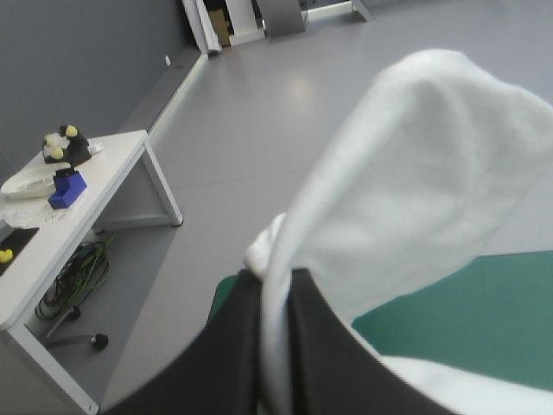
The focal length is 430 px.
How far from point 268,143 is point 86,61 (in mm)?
1677

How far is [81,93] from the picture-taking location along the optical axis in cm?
339.6

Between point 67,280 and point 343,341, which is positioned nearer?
point 343,341

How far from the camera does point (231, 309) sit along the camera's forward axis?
0.092m

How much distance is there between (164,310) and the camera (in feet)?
6.508

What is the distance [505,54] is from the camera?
10.443ft

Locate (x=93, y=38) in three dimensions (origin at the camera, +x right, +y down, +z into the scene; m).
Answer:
(-1.509, -1.247, 3.635)

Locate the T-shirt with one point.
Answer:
[415, 198]

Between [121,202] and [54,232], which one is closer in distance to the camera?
[54,232]

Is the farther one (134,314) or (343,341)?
(134,314)

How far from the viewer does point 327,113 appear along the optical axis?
3301 mm

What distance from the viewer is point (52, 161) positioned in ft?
6.773

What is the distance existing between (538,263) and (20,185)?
6.633 ft

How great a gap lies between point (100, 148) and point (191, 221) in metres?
0.664

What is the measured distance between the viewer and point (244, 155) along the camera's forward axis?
3079 millimetres

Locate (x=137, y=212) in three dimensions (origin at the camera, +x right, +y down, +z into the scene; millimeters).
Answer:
(-793, 153, 2516)

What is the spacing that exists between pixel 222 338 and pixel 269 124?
3365 millimetres

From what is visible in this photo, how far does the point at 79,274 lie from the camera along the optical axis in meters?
2.292
